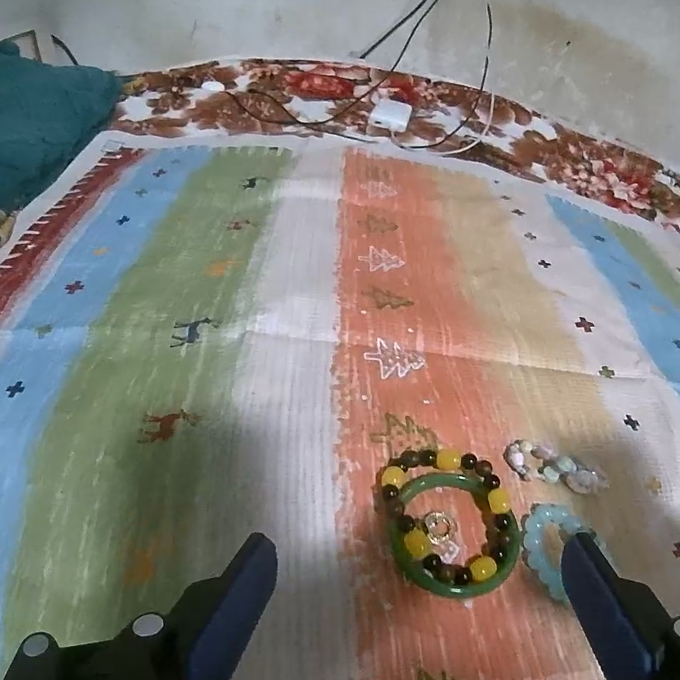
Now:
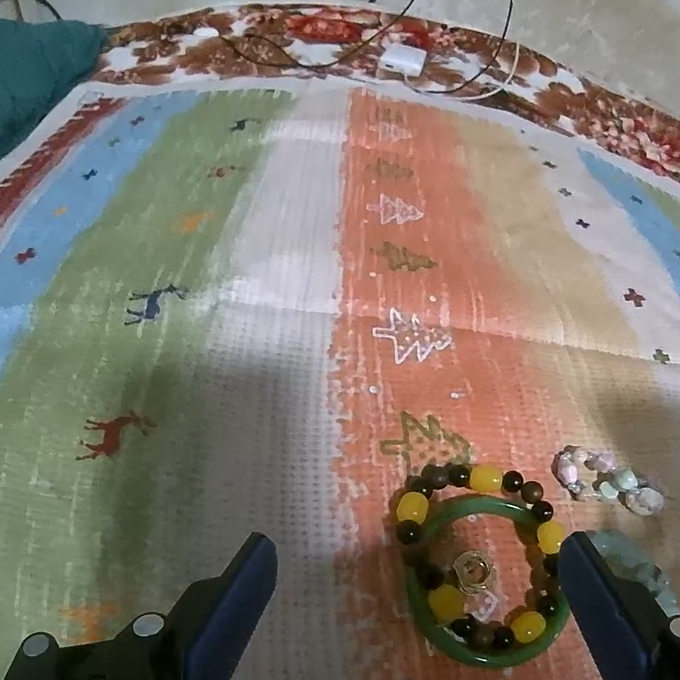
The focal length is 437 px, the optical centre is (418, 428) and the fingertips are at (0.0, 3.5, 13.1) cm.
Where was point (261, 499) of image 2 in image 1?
[281, 473]
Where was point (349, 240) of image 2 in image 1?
[345, 285]
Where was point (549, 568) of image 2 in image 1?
[498, 525]
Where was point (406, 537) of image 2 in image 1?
[388, 496]
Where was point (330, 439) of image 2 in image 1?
[332, 432]
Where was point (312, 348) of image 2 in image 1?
[318, 367]
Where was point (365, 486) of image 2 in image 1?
[358, 463]
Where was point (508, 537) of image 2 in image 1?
[467, 504]
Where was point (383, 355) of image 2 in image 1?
[371, 373]
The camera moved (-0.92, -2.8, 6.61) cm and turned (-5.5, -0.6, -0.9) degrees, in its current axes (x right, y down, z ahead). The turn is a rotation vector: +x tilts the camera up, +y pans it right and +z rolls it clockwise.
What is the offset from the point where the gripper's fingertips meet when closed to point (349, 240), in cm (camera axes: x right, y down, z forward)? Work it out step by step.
In image 1: (345, 285)
Lens distortion: too large to triangulate
Estimated depth ≈ 26.2 cm
Right of the camera ≈ -4.5 cm
Down from the camera ≈ -12.1 cm
Offset = (right, down, depth) - fingertips = (-4.5, -12.1, 26.2) - (0.0, 3.5, 13.1) = (-4.5, -15.6, 13.1) cm
Between the fingers? no
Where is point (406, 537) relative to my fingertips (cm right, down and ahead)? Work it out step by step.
In image 1: (388, 496)
Lens distortion: small
Without the rotation = (388, 496) rotated by (5.5, 0.6, 0.9) degrees = (392, 453)
Shift in y = 453 - 537 = -84 px
Pixels from centre = 453 - 428 = 25 px
Depth = (focal length · move down - pixels from centre · move ahead) / shift = (437 · (-2.8) - 25 · 6.61) / (-84) = (-1223.6 - 165.25) / (-84) = -1388.85 / (-84) = 16.5 cm
Right of the camera = (x - centre x) · depth / focal length = (406 - 418) · 16.5 / 437 = -0.5 cm
Down from the camera = (y - centre y) · depth / focal length = (537 - 428) · 16.5 / 437 = 4.1 cm
Offset = (right, down, depth) - fingertips = (-0.5, 4.1, 16.5) - (0.0, 3.5, 13.1) = (-0.5, 0.6, 3.4) cm
Between the fingers? no
